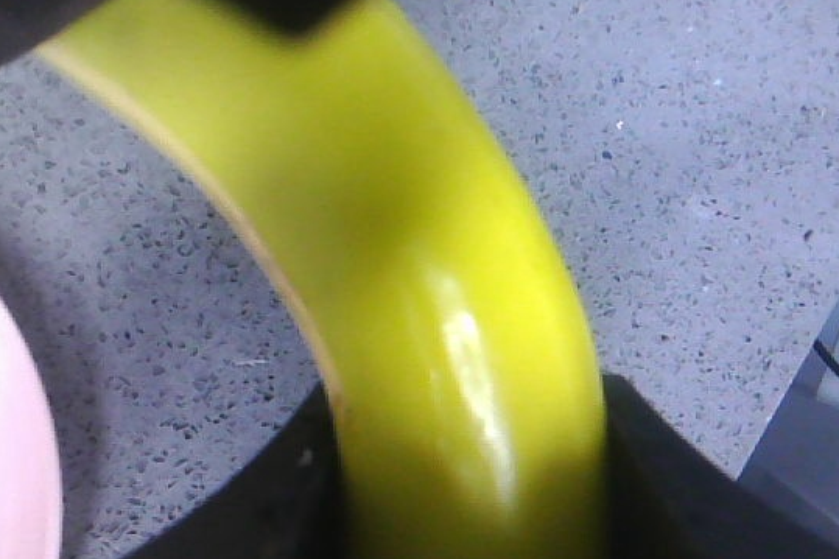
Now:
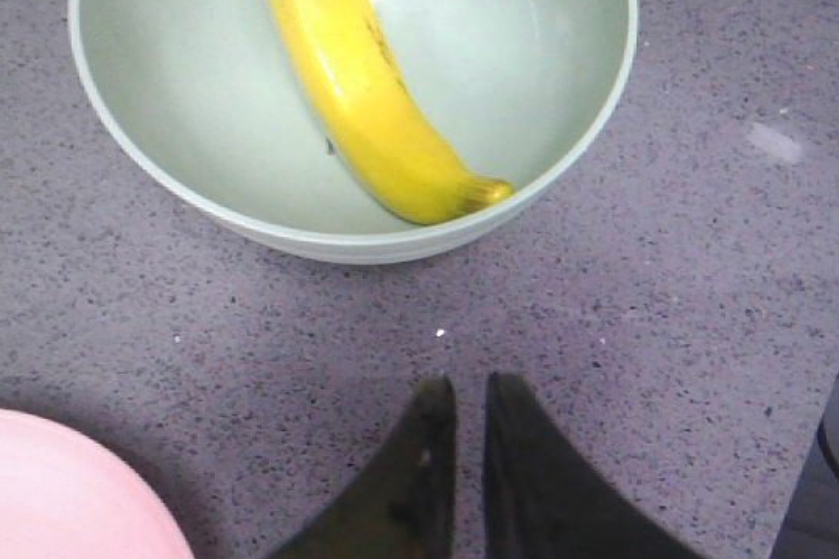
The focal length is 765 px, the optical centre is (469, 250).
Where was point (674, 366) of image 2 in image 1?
[704, 168]
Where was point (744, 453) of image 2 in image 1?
[770, 282]
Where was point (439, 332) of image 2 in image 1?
hidden
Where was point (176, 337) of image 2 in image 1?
hidden
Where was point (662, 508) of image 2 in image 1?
[664, 338]
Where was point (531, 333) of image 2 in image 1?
[529, 105]
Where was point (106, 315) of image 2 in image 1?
out of view
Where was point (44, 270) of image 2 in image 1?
out of view
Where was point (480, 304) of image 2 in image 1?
[465, 56]
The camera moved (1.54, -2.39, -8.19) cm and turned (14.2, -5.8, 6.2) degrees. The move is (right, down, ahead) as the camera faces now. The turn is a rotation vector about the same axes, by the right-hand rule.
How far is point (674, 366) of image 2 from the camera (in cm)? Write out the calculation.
Match in image 1: (704, 168)
Lens distortion: small
Without the rotation = (704, 168) rotated by (-14.2, 5.8, -6.2) degrees = (792, 329)
Disparity in x = 792 - 674 = 118 px
Pixels from centre = 792 - 469 = 323 px
Depth = (focal length * move right - pixels from centre * move ahead) / disparity = (765 * 1.54 - 323 * (-8.19)) / 118 = (1178.1 - (-2645.37)) / 118 = 3823.47 / 118 = 32.4 cm
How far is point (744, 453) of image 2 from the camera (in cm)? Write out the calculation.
Match in image 1: (770, 282)
Lens distortion: small
Without the rotation = (770, 282) rotated by (-14.2, 5.8, -6.2) degrees = (890, 443)
Disparity in x = 890 - 744 = 146 px
Pixels from centre = 890 - 469 = 421 px
Depth = (focal length * move right - pixels from centre * move ahead) / disparity = (765 * 1.54 - 421 * (-8.19)) / 146 = (1178.1 - (-3447.99)) / 146 = 4626.09 / 146 = 31.7 cm
